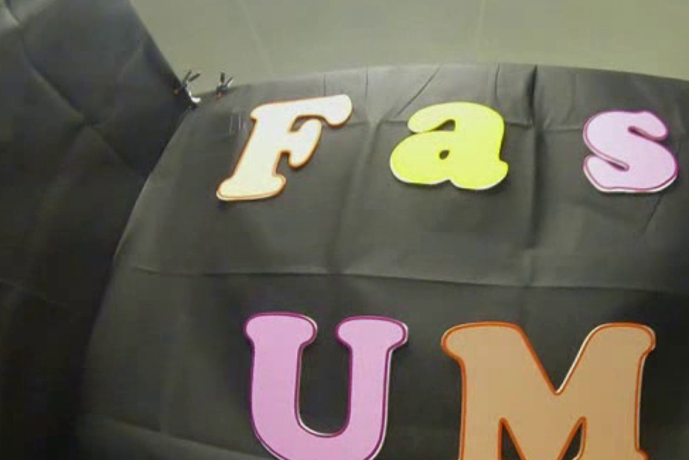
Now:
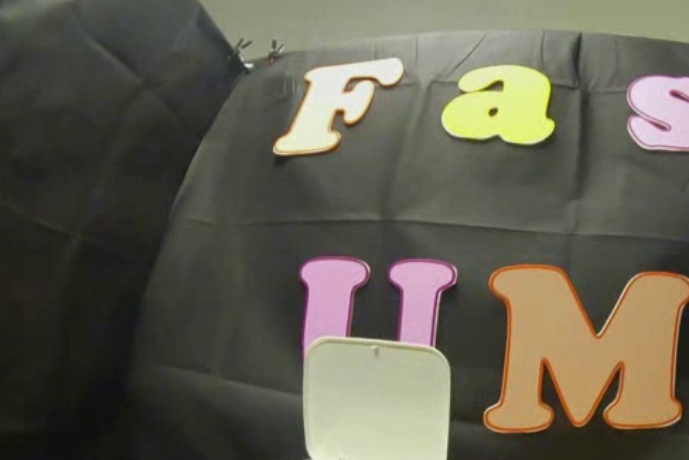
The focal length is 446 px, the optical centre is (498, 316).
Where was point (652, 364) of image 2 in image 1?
[615, 417]
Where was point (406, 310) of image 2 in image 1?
[357, 370]
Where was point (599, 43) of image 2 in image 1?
[554, 77]
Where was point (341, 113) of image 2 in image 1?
[287, 155]
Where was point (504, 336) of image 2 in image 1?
[459, 396]
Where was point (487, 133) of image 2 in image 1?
[438, 178]
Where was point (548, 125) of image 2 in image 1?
[501, 168]
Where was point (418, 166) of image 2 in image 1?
[366, 214]
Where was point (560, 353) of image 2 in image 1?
[519, 412]
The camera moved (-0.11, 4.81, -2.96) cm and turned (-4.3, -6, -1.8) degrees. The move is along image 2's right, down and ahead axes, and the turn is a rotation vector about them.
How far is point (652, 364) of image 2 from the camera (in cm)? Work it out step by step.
In image 1: (615, 417)
Lens distortion: too large to triangulate
Estimated depth ≈ 68.9 cm
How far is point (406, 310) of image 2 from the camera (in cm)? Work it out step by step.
In image 1: (357, 370)
Lens distortion: too large to triangulate
Estimated depth ≈ 73.7 cm
